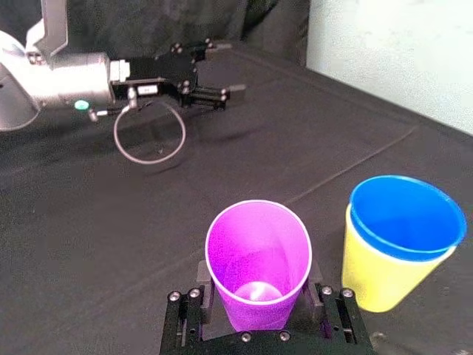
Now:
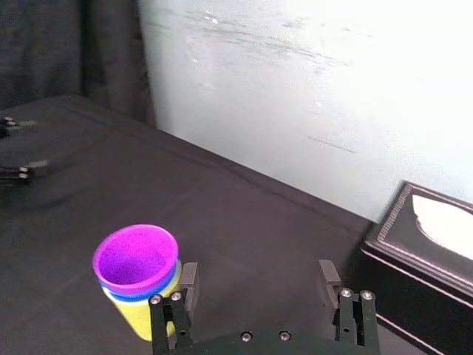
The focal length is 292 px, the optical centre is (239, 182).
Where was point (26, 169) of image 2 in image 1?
[225, 92]
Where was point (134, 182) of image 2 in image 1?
[312, 127]
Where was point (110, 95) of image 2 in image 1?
[266, 42]
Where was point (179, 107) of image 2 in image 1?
[334, 62]
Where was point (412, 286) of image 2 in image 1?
out of view
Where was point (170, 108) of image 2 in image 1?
[321, 63]
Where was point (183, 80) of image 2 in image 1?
[347, 28]
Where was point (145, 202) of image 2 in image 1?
[328, 150]
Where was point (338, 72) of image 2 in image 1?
out of view
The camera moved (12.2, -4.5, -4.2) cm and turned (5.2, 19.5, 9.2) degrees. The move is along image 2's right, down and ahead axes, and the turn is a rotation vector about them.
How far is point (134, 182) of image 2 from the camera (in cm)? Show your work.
Match in image 1: (312, 127)
Lens distortion: small
Corrected for the turn = (312, 127) rotated by (-5.2, -19.5, -9.2) degrees = (204, 152)
Disparity in x = 204 - 134 = 70 px
Pixels from centre = 204 - 239 = -35 px
Depth = (focal length * move right - pixels from centre * move ahead) / disparity = (292 * 12.2 - (-35) * (-4.2)) / 70 = (3562.4 - 147) / 70 = 3415.4 / 70 = 48.8 cm
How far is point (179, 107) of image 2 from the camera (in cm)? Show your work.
Match in image 1: (334, 62)
Lens distortion: small
Corrected for the turn = (334, 62) rotated by (-5.2, -19.5, -9.2) degrees = (214, 91)
Disparity in x = 214 - 179 = 35 px
Pixels from centre = 214 - 239 = -25 px
Depth = (focal length * move right - pixels from centre * move ahead) / disparity = (292 * 12.2 - (-25) * (-4.2)) / 35 = (3562.4 - 105) / 35 = 3457.4 / 35 = 98.8 cm
